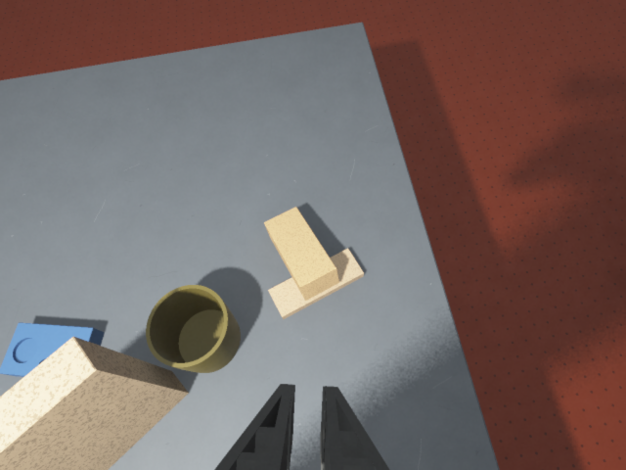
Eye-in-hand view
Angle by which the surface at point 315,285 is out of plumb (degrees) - 11 deg
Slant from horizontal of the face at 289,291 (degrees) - 0 deg
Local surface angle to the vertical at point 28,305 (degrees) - 90 deg
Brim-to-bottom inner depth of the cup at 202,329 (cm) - 7 cm
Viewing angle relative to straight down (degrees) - 26 deg
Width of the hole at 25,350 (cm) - 3 cm
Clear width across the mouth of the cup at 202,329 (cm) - 7 cm
